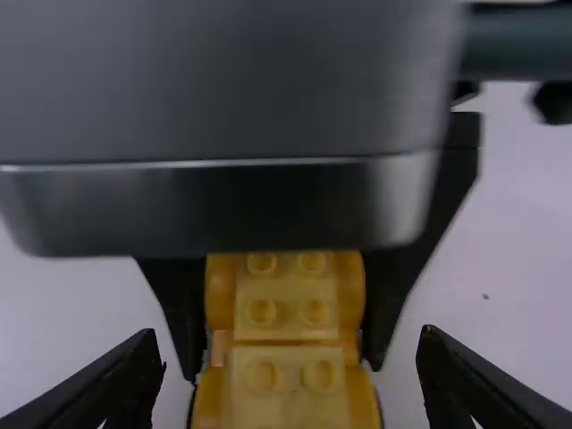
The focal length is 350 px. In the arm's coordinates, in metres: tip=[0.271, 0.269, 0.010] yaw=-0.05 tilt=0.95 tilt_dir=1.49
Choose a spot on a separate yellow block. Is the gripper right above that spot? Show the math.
Separate yellow block: pixel (281, 388)
Going straight down, the gripper lands at: (289, 347)
Gap right in the picture ≈ -0.002 m
Gap up in the picture ≈ -0.010 m
Picture right, in the arm's axes = (cos(yaw), sin(yaw)) = (cos(-0.05), sin(-0.05)) = (0.999, -0.050)
Picture up, in the arm's axes = (-sin(yaw), cos(yaw)) = (0.050, 0.999)
Move = gap right * picture right + gap up * picture up = -0.002 * (0.999, -0.050) + (-0.010) * (0.050, 0.999) = (-0.002, -0.010) m
New position = tip + move = (0.271, 0.269) + (-0.002, -0.010) = (0.269, 0.259) m
Distance to move = sqrt((-0.002)^2 + (-0.010)^2) = 0.010 m
Lined up (within 0.02 m)? 0.010 < 0.02, so yes
